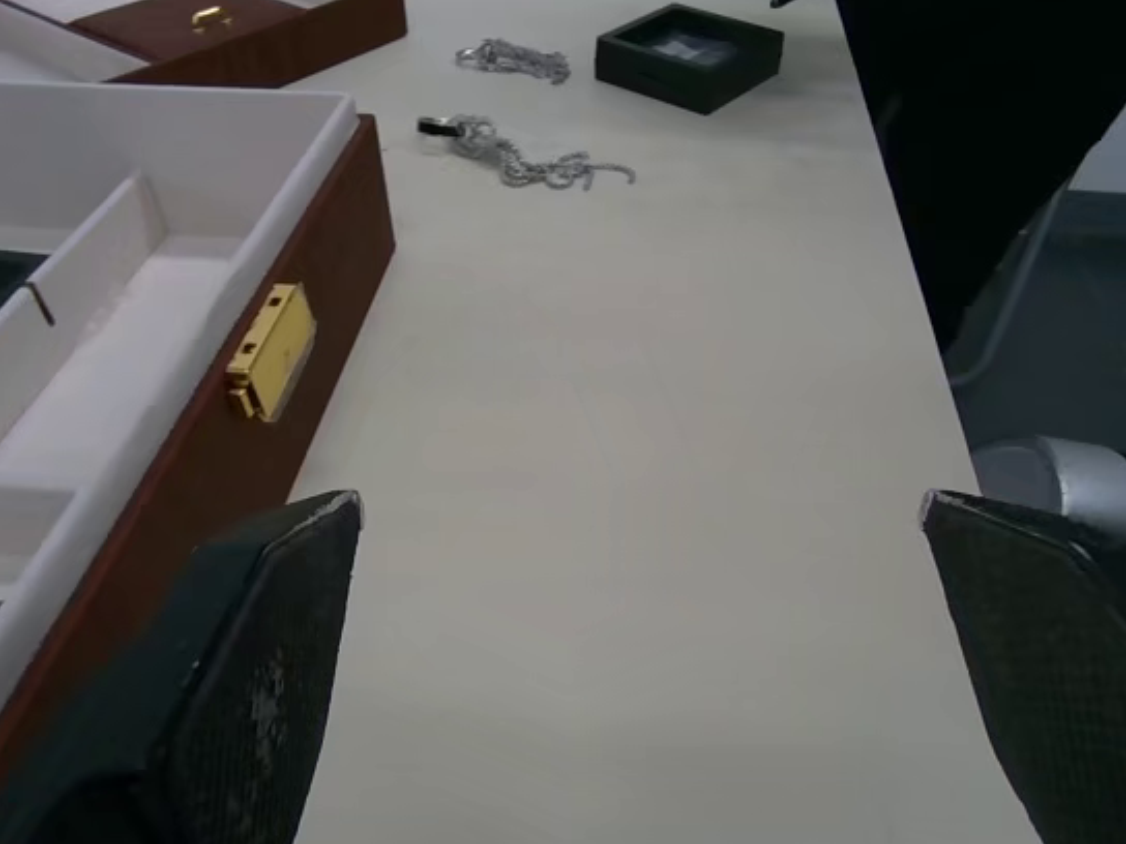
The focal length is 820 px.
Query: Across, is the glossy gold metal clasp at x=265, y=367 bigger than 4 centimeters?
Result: no
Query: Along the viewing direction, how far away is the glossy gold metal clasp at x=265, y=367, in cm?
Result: 18.9
